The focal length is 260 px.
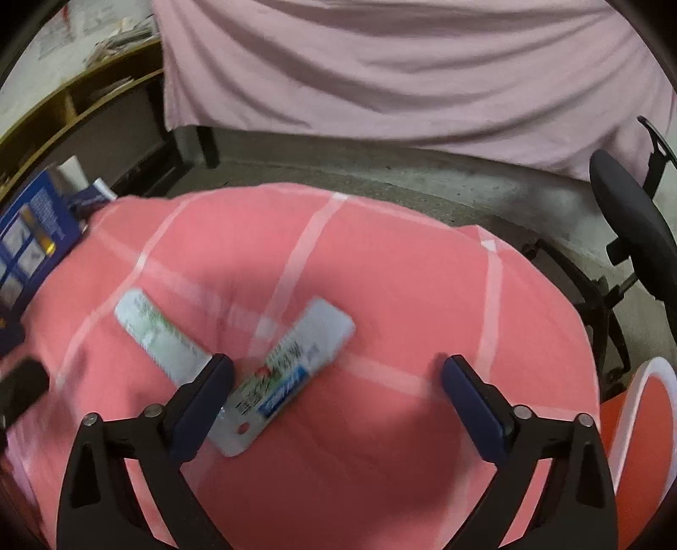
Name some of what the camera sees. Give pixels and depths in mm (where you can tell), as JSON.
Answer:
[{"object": "blue-labelled wrapper", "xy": [287, 376], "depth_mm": 100}, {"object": "black office chair", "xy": [635, 236]}]

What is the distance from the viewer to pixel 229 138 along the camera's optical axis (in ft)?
3.126

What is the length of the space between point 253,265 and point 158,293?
0.193ft

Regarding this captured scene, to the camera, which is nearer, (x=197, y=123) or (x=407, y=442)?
(x=407, y=442)

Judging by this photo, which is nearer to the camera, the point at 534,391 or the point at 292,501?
the point at 292,501

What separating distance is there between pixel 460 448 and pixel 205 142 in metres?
1.291

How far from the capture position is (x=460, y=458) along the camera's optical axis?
0.256ft

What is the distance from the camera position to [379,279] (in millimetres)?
126

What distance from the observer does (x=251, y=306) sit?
11.9 cm

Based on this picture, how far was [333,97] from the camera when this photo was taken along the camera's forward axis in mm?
651

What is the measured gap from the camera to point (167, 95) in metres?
0.599

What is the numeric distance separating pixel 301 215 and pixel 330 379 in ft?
0.306

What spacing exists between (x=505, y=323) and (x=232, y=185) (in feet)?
3.630

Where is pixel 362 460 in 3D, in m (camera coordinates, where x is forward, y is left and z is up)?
(0.081, -0.010, -0.067)

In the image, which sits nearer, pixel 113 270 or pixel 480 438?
pixel 480 438

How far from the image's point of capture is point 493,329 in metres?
0.109

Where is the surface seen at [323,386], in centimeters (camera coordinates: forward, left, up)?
(9.9, 0.5, -4.2)

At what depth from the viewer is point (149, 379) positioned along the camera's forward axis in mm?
93
